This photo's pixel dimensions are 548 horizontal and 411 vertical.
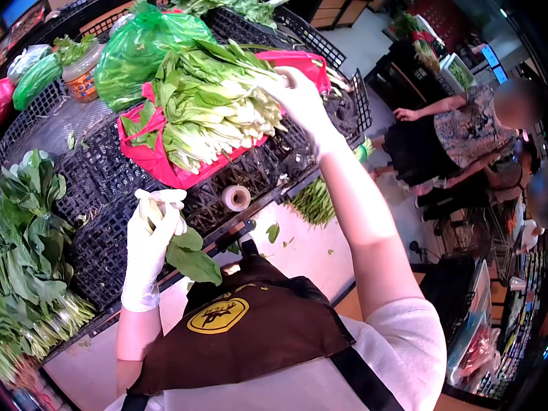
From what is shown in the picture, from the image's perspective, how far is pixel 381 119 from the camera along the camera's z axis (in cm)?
190.7

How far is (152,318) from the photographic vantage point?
240mm

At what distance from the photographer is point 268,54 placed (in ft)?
1.540

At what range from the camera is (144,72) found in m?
0.317

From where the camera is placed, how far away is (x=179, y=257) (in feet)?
0.885

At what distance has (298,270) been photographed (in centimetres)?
133.6

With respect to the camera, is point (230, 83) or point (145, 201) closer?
point (145, 201)

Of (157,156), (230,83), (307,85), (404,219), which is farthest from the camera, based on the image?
(404,219)

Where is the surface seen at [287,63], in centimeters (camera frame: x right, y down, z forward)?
(4.7, -42.1, 52.1)

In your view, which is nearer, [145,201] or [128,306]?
[145,201]

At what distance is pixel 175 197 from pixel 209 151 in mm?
181

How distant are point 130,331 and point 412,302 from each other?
0.378 m

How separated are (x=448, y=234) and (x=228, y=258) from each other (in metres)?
2.519

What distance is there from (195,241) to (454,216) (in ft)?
9.108

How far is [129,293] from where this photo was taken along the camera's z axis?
0.212m

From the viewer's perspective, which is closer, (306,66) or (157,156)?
(157,156)

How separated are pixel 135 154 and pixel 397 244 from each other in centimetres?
51.9

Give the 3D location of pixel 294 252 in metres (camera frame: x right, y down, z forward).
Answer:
(0.135, 0.305, 1.362)

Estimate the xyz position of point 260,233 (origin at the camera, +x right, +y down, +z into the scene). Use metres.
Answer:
(-0.084, 0.180, 1.340)

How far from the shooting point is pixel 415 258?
1.600 meters

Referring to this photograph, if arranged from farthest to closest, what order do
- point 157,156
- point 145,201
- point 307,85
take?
point 157,156
point 307,85
point 145,201

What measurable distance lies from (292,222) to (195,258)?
113.4 cm

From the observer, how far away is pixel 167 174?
417mm
